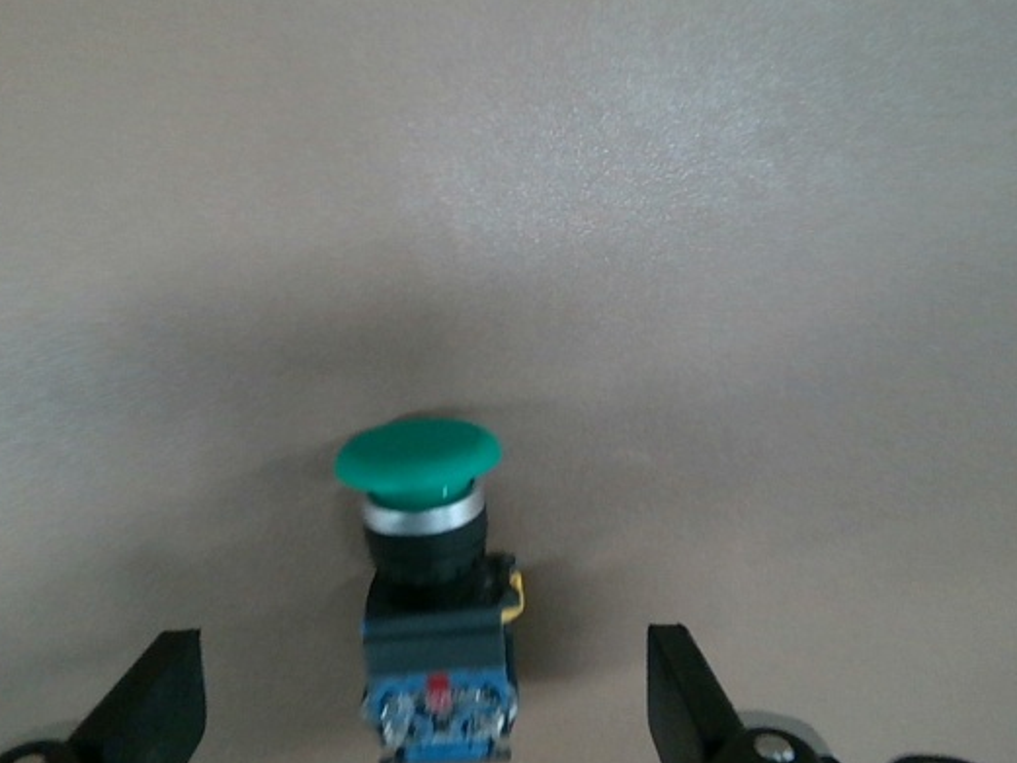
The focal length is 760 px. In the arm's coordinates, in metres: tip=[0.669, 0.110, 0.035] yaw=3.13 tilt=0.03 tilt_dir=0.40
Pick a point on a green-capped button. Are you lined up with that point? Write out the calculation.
Green-capped button: at (416, 465)
Spot straight below the gripper: (428, 624)
Gap right in the picture ≈ -0.002 m
Gap up in the picture ≈ 0.035 m
Picture right, in the arm's axes = (cos(yaw), sin(yaw)) = (cos(3.13), sin(3.13)) = (-1.000, 0.012)
Picture up, in the arm's axes = (-sin(yaw), cos(yaw)) = (-0.012, -1.000)
Move = gap right × picture right + gap up × picture up = -0.002 × (-1.000, 0.012) + 0.035 × (-0.012, -1.000) = (0.002, -0.035) m
Goal = tip + move = (0.669, 0.110) + (0.002, -0.035) = (0.671, 0.075) m
Distance to move = √(0.002² + (-0.035)²) = 0.035 m
Lined up (within 0.02 m)? 0.035 ≥ 0.02, so no
